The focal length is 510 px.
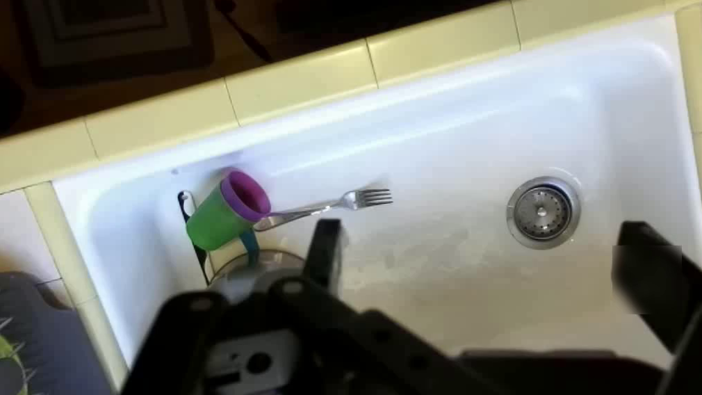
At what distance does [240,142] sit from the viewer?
1.895 feet

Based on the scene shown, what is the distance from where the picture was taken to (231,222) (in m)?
0.680

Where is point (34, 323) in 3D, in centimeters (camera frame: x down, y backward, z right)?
(13.3, -56.5, -33.4)

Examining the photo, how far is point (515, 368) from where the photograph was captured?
9.2cm

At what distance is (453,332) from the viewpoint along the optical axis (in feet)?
2.509

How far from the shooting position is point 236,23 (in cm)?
152.9

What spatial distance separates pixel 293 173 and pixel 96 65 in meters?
1.184

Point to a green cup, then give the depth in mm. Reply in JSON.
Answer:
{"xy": [217, 218], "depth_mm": 680}

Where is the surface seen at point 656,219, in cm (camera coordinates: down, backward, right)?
(2.9, -65.7, 40.7)

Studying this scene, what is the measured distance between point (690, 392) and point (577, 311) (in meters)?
0.750

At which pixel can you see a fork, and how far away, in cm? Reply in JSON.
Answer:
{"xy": [349, 200], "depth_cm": 72.4}

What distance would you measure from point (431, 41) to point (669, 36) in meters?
0.266

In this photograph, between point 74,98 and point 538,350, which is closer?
point 538,350

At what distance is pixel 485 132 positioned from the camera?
693 millimetres

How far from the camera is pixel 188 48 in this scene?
1567mm

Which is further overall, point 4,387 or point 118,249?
point 118,249

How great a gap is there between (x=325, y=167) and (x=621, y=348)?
0.524 meters

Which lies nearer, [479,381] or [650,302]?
[479,381]

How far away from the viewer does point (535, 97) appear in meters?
0.672
